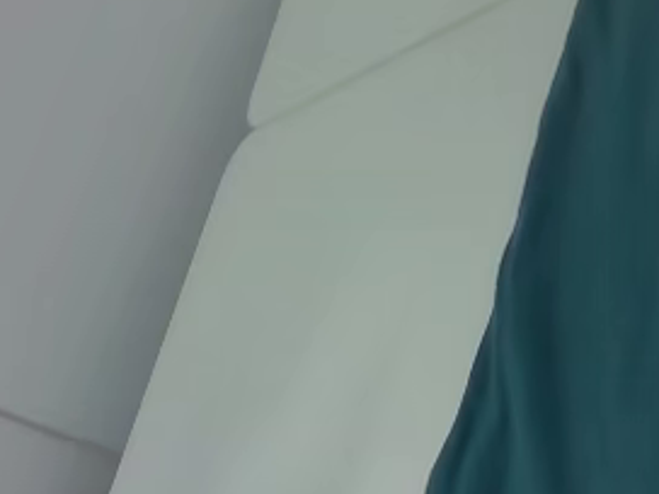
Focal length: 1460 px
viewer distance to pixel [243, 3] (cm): 95
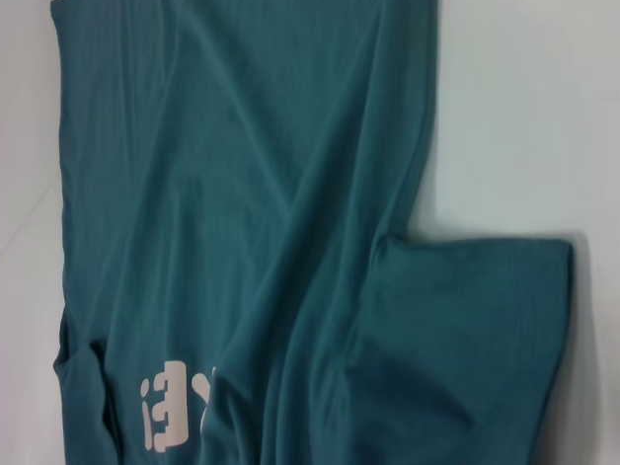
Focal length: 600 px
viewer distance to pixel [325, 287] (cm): 29
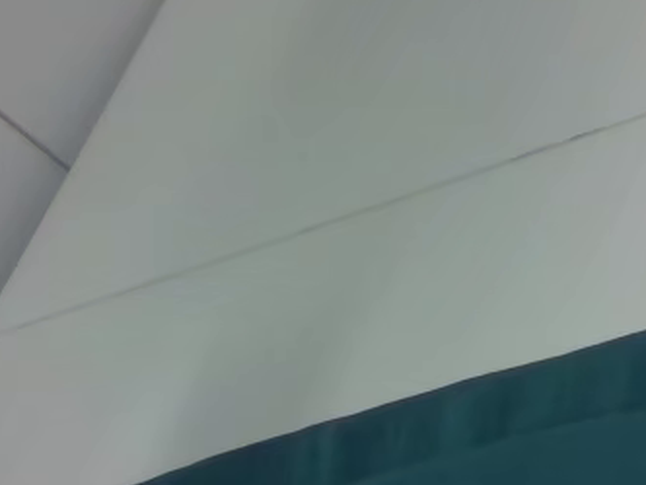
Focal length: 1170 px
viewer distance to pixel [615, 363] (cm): 39
